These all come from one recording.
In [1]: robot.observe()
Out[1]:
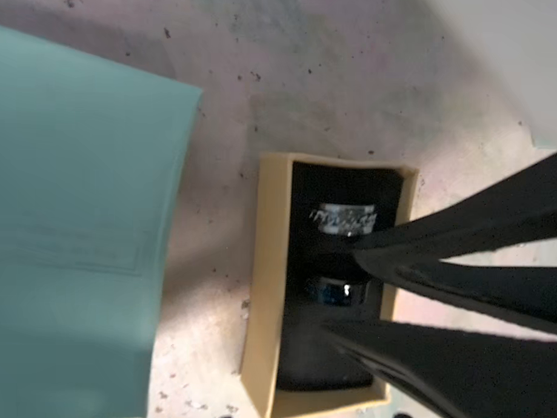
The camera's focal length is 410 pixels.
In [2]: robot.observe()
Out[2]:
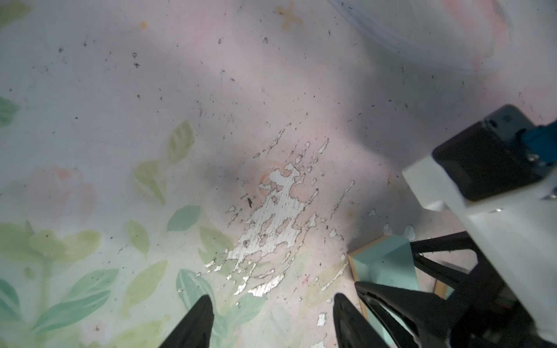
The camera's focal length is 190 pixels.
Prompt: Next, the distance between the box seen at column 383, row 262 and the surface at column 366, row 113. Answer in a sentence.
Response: The distance from the box seen at column 383, row 262 to the surface at column 366, row 113 is 128 mm.

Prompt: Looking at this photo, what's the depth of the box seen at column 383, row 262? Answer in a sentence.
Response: Along the camera's viewing axis, the box seen at column 383, row 262 is 166 mm out.

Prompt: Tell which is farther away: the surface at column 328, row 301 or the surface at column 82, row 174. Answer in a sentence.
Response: As for the surface at column 328, row 301 and the surface at column 82, row 174, the farther away is the surface at column 328, row 301.

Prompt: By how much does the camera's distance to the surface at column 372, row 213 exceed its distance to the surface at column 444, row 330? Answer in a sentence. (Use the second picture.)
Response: Relative to the surface at column 444, row 330, the surface at column 372, row 213 is further back by 89 mm.

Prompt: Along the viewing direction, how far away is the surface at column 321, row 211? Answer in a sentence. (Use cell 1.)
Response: Seen from the camera, the surface at column 321, row 211 lies at a depth of 133 mm.

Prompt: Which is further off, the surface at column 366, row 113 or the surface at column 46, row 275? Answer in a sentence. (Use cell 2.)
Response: As for the surface at column 366, row 113 and the surface at column 46, row 275, the farther away is the surface at column 366, row 113.

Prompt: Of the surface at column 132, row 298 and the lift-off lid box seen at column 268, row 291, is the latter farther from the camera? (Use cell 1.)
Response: Yes.

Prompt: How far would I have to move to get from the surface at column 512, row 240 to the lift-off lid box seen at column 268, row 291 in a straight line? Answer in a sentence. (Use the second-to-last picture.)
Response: The 3D distance between the surface at column 512, row 240 and the lift-off lid box seen at column 268, row 291 comes to 73 mm.

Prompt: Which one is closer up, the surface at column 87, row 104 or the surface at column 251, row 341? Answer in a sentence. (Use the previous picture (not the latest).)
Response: In the comparison between the surface at column 87, row 104 and the surface at column 251, row 341, the closer to the camera is the surface at column 87, row 104.

